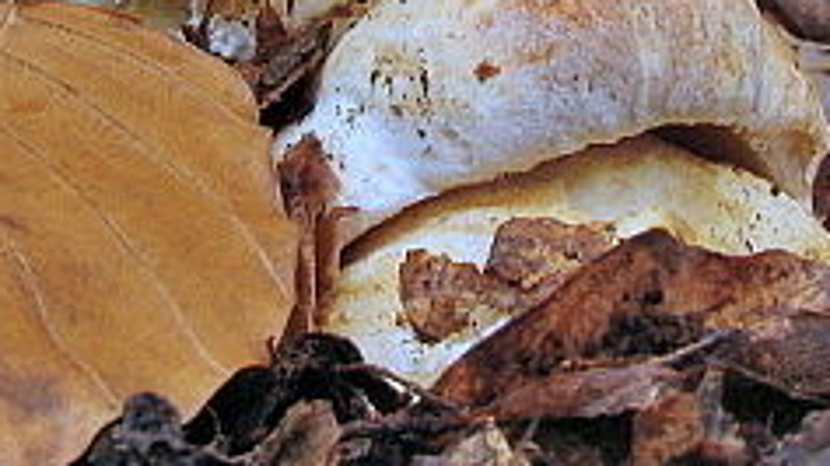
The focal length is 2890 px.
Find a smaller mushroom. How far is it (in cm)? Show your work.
Location: (551, 127)
Edge pixels: (334, 211), (789, 43)
Apparent size = √((789 - 334)² + (211 - 43)²) = 485 px
Actual size ≈ 4.7 cm
Distance from the camera = focal length × actual size / apparent size = 2890 × 4.7 / 485 = 28.0 cm
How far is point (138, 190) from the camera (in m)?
0.256
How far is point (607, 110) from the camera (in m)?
0.277
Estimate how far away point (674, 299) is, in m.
0.263
